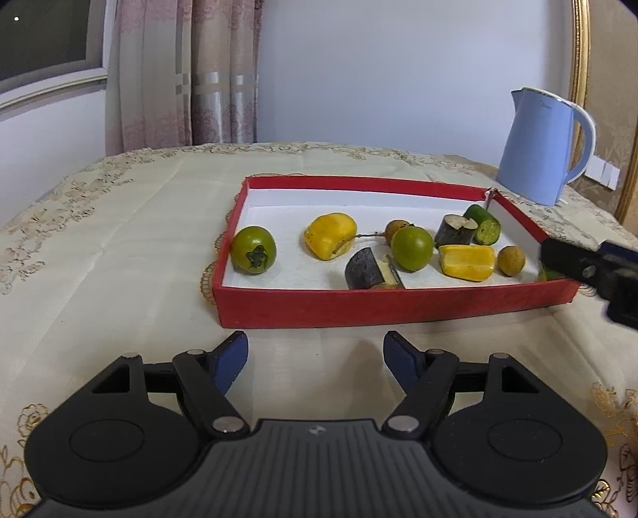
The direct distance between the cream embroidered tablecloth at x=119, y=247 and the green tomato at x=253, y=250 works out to 151 millimeters.
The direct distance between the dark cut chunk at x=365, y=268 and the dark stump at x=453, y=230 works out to 120 millimeters.
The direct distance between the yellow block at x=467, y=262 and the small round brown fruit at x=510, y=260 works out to 52 millimeters.
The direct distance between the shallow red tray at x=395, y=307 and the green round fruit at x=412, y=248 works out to 75 millimeters.
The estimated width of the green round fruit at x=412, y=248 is 36 millimeters.
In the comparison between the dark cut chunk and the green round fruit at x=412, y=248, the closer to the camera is the dark cut chunk.
